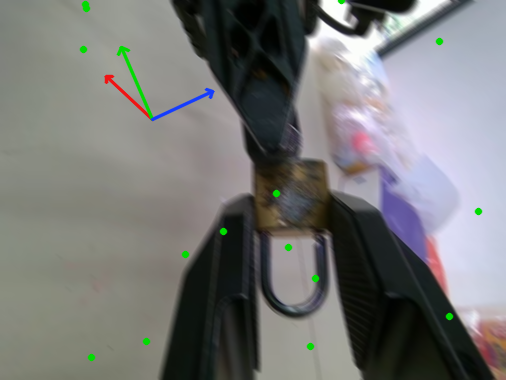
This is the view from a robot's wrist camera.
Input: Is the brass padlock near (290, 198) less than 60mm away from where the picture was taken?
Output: Nope.
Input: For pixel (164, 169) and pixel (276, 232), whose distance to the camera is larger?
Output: Pixel (164, 169).
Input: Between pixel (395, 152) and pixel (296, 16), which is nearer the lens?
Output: Pixel (296, 16).
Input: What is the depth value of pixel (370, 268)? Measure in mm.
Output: 63mm.
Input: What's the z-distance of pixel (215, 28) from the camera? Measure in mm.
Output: 88mm.
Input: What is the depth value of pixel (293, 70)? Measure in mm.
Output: 90mm.
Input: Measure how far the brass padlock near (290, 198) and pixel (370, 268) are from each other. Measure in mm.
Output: 37mm.
